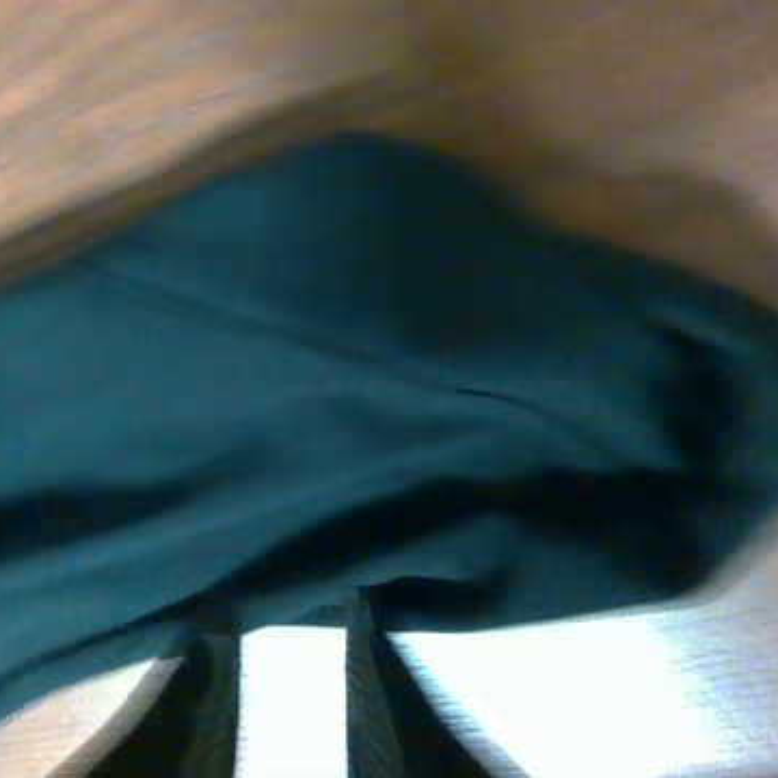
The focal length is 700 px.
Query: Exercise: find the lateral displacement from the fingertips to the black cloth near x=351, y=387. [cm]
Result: 1.2cm to the right.
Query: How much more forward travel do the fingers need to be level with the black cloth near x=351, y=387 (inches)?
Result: 2.4in.
